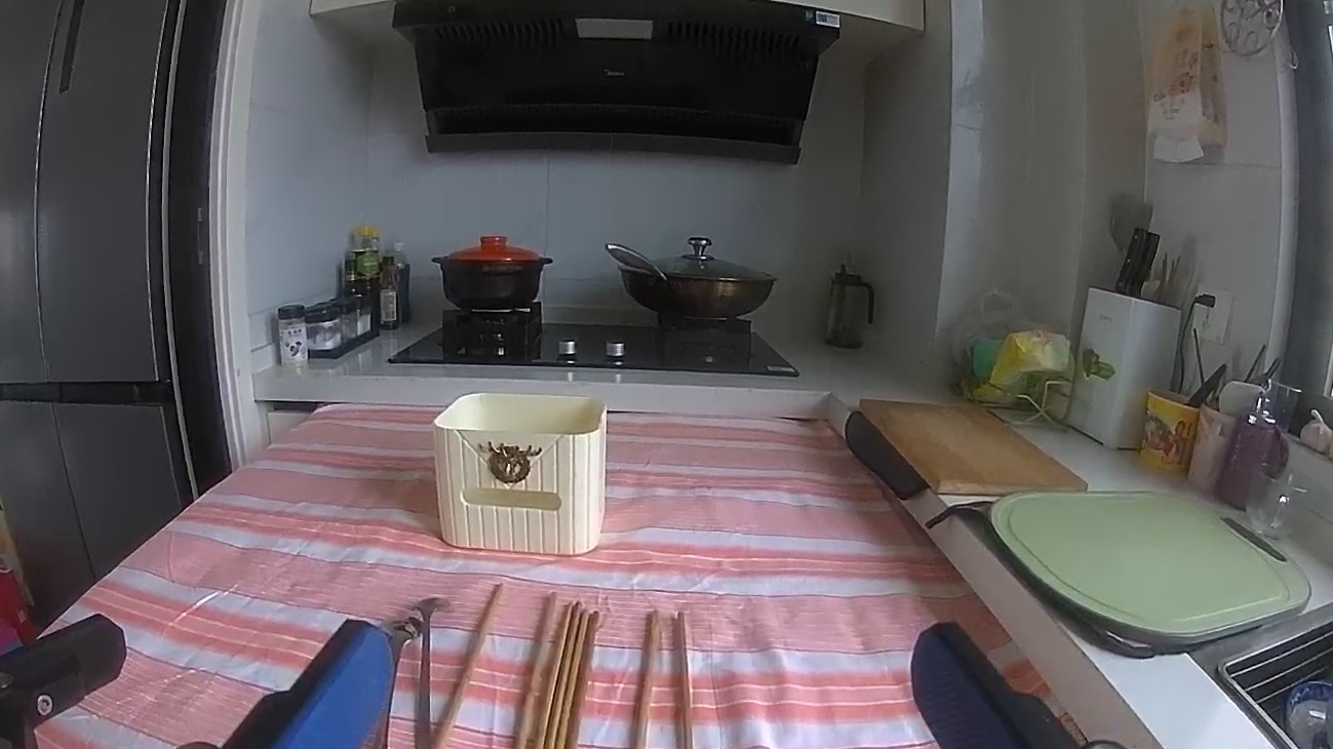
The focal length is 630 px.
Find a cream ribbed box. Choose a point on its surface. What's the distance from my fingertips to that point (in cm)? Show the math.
Where the fingertips would meet: pixel (655, 610), depth ≈ 12.9 cm
Cream ribbed box: pixel (519, 461), depth ≈ 57.3 cm
Ahead = object depth - fingertip depth = 57.3 - 12.9 = 44.4 cm
Right of the fingertips ≈ -12.1 cm
Down from the fingertips ≈ -1.4 cm
Total distance = √(ahead² + right² + down²) = √(44.4² + (-12.1)² + (-1.4)²) = 46.0 cm
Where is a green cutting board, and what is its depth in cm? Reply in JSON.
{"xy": [1159, 572], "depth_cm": 44.1}
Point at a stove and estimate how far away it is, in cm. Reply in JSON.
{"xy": [474, 336], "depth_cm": 122.4}
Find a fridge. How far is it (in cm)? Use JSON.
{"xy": [115, 387], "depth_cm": 92.3}
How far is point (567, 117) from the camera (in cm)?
130.0
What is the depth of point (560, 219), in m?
1.483
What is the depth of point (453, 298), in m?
1.231
